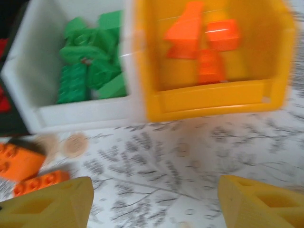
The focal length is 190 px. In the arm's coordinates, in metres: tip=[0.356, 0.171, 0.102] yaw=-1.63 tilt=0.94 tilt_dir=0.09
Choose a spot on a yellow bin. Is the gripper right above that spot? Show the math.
Yellow bin: at (208, 97)
Where the gripper would land: (174, 196)
Gap right in the picture ≈ 0.039 m
Gap up in the picture ≈ 0.074 m
Picture right, in the arm's axes = (cos(yaw), sin(yaw)) = (cos(-1.63), sin(-1.63)) = (-0.059, -0.998)
Picture up, in the arm's axes = (-sin(yaw), cos(yaw)) = (0.998, -0.059)
Move = gap right × picture right + gap up × picture up = 0.039 × (-0.059, -0.998) + 0.074 × (0.998, -0.059) = (0.072, -0.043) m
Goal = tip + move = (0.356, 0.171) + (0.072, -0.043) = (0.428, 0.128) m
Length of the move = √(0.072² + (-0.043)²) = 0.084 m
Lined up (within 0.02 m)? 0.084 ≥ 0.02, so no
